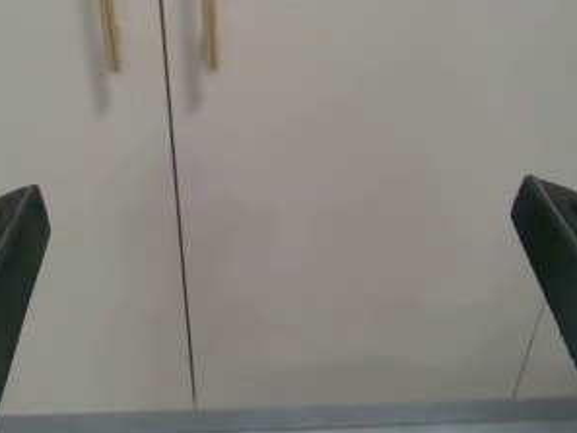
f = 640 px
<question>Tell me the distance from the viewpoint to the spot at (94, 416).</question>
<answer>Approximately 81.5 centimeters.</answer>
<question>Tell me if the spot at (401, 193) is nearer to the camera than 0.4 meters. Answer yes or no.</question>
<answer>no</answer>
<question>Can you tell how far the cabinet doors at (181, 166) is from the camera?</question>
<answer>Close to 58.7 centimeters.</answer>
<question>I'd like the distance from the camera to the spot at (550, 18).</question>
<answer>54.8 centimeters, roughly.</answer>
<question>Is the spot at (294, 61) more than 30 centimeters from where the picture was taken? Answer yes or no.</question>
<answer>yes</answer>
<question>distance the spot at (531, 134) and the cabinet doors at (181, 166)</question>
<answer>That's roughly 32.5 centimeters.</answer>
